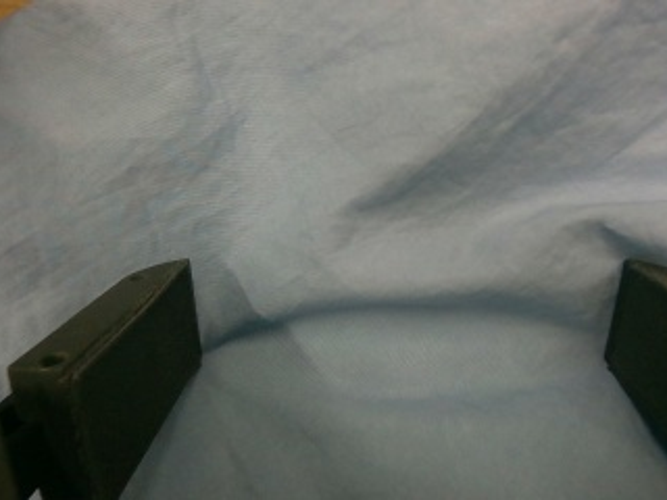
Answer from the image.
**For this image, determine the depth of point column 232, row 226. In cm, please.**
12.0 centimeters

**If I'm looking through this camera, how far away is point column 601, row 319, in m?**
0.095 meters

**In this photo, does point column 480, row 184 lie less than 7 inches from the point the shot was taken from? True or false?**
true

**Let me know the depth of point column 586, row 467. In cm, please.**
8.4 centimeters

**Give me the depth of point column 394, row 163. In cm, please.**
11.4 centimeters

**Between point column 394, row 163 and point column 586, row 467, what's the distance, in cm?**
7.8 centimeters

